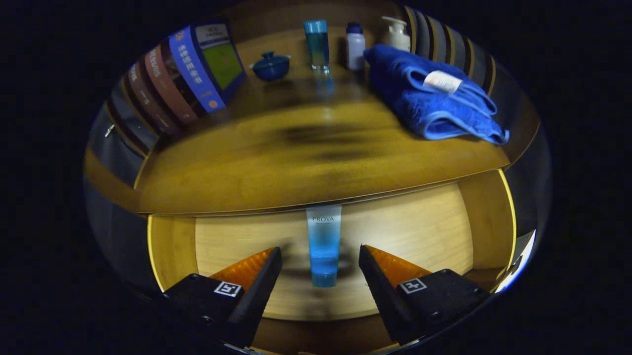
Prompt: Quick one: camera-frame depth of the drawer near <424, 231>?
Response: From the lens, the drawer near <424, 231> is about 158 millimetres away.

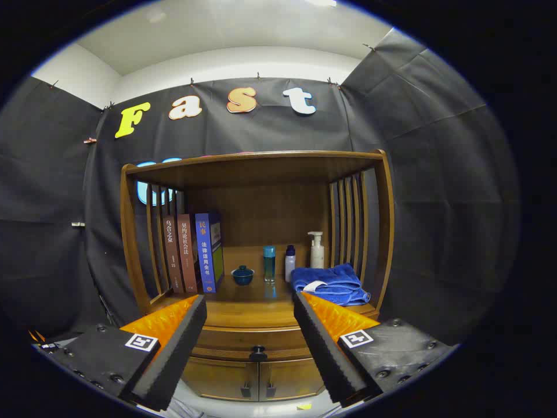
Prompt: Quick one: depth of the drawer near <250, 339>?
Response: From the lens, the drawer near <250, 339> is about 285 millimetres away.

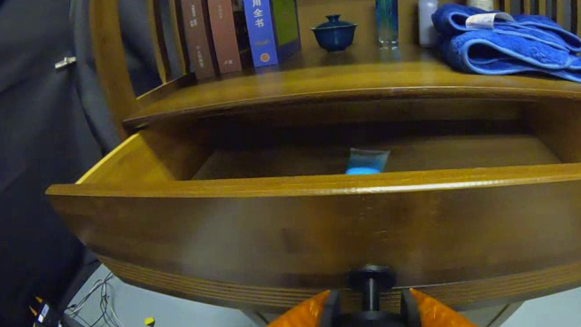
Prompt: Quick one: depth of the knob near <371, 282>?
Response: From the lens, the knob near <371, 282> is about 122 millimetres away.

